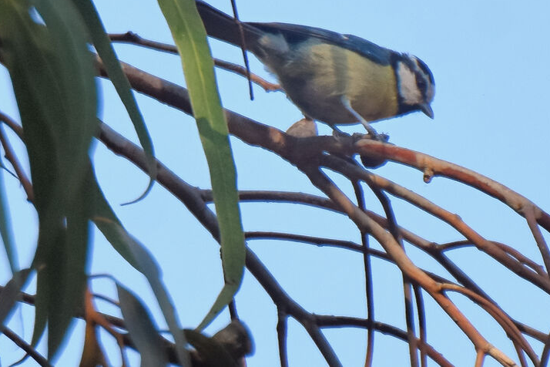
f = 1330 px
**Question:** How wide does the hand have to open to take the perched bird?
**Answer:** 3.9 cm.

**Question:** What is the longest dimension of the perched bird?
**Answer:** 10.7 cm.

